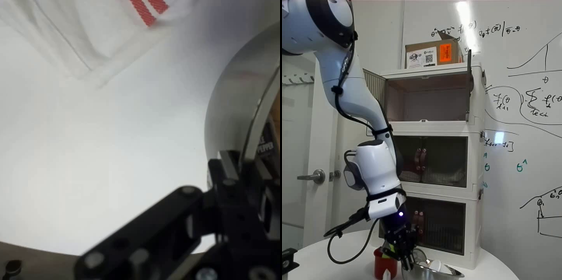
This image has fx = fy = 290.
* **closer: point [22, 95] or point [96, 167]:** Point [22, 95]
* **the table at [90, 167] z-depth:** 11.8 inches
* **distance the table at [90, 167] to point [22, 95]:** 3.7 inches
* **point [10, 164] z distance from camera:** 11.1 inches
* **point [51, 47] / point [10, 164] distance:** 4.6 inches
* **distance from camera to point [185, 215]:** 4.2 inches
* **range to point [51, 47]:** 9.1 inches
